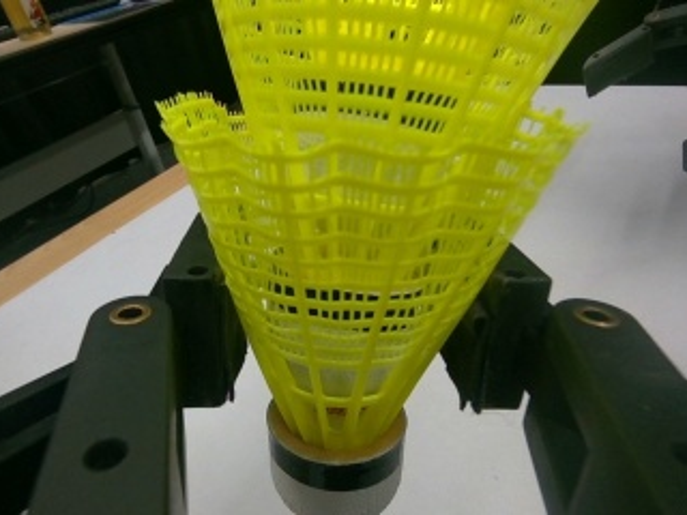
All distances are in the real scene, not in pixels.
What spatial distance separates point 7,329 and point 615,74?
1.431 feet

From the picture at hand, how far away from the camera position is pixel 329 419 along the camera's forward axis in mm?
84

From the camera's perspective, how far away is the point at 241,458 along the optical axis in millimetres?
218

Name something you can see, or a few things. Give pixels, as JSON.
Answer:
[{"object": "skirts", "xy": [363, 215]}]

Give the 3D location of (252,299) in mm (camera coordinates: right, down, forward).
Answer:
(-15, 7, 75)

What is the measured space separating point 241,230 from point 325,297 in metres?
0.02

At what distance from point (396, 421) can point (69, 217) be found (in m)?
2.14

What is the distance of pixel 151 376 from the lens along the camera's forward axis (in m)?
0.06

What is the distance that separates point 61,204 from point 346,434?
7.437ft

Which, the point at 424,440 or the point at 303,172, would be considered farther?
the point at 424,440

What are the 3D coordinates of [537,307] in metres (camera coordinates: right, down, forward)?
(0.034, 0.009, 0.085)

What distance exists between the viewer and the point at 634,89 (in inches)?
19.98

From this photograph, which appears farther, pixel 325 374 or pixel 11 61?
pixel 11 61

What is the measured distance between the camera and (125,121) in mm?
1719

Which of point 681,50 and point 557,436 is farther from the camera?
point 681,50

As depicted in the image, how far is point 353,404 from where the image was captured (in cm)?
8.2

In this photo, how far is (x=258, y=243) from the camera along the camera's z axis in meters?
0.07

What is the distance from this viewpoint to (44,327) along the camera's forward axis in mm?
313
